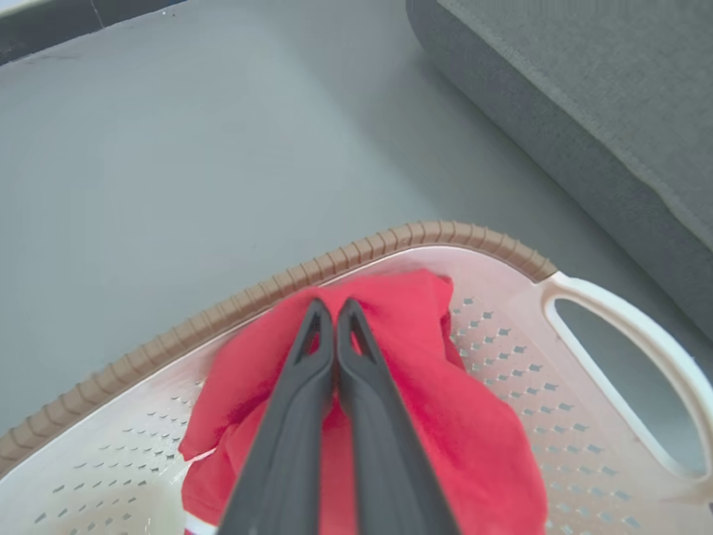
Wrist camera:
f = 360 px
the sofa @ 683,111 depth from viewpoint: 0.23m
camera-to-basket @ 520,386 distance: 0.23m
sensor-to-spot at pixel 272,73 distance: 0.49m
